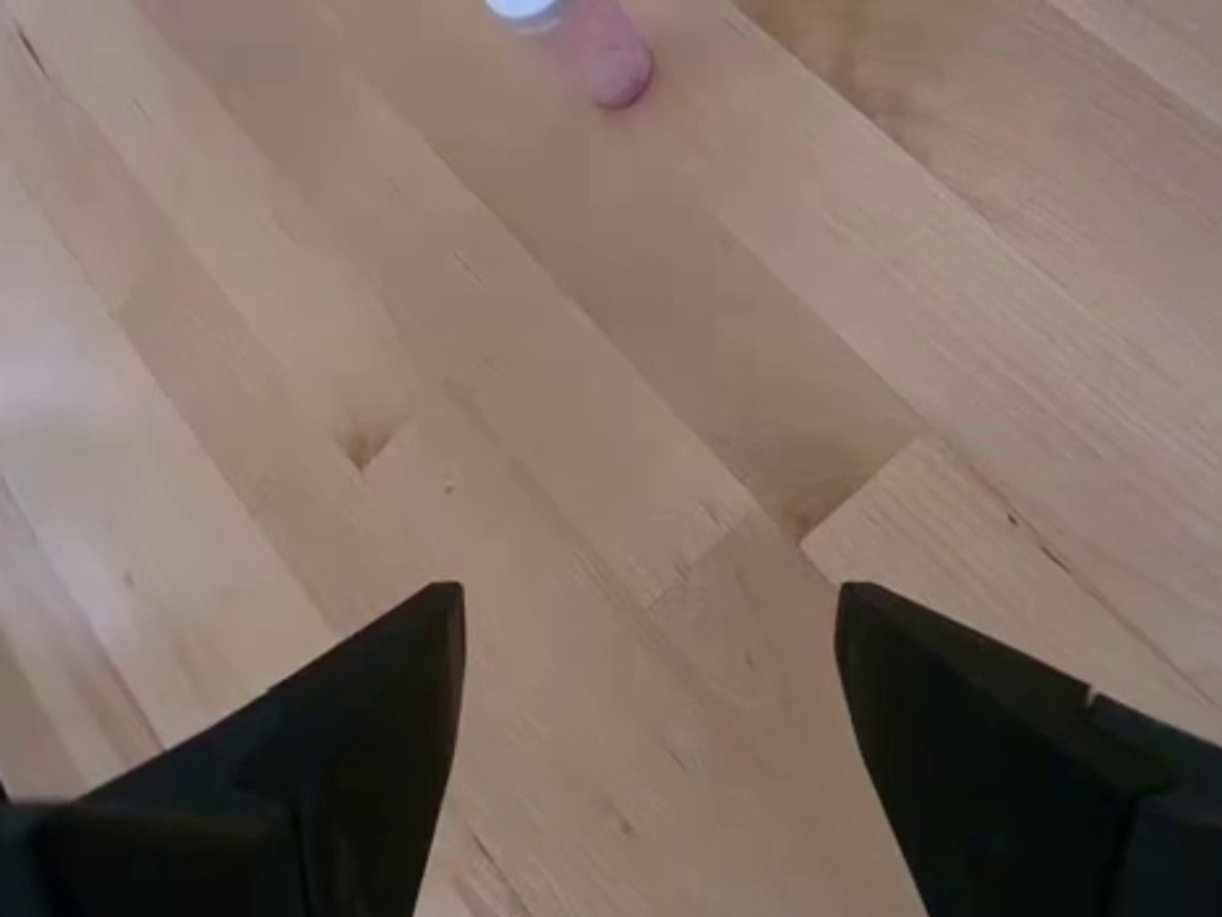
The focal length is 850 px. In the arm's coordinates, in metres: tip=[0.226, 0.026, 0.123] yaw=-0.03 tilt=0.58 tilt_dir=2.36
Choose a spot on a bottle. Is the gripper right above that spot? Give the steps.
Bottle: pixel (588, 40)
Where the gripper would land: (833, 545)
Offset right in the image ≈ -0.054 m
Offset up in the image ≈ 0.131 m
Image right, in the arm's axes = (cos(yaw), sin(yaw)) = (cos(-0.03), sin(-0.03)) = (1.000, -0.030)
Image up, in the arm's axes = (-sin(yaw), cos(yaw)) = (0.030, 1.000)
Move = offset right × image right + offset up × image up = -0.054 × (1.000, -0.030) + 0.131 × (0.030, 1.000) = (-0.050, 0.133) m
New position = tip + move = (0.226, 0.026) + (-0.050, 0.133) = (0.176, 0.159) m
Distance to move = √((-0.050)² + 0.133²) = 0.142 m
Lined up (within 0.02 m)? 0.142 ≥ 0.02, so no
